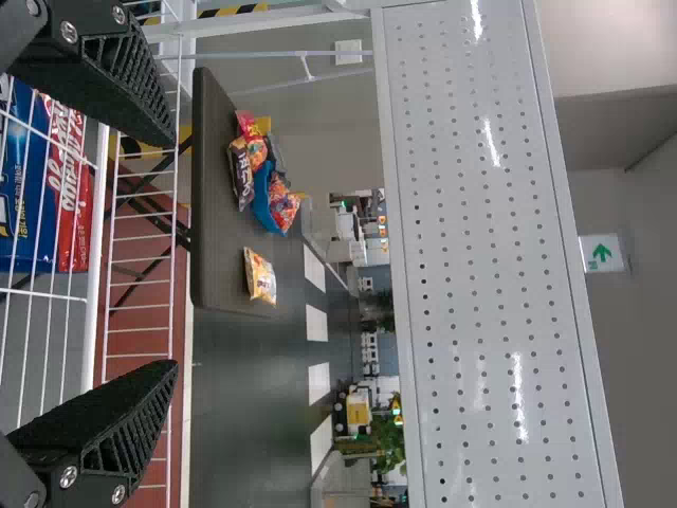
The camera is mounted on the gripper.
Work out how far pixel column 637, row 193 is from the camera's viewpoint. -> 226.8 centimeters
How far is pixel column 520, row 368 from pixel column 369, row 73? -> 166.0 centimeters
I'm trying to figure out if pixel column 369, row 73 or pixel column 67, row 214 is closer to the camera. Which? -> pixel column 67, row 214
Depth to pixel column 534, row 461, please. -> 37.5 centimeters
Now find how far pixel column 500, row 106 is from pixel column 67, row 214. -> 49.9 centimeters
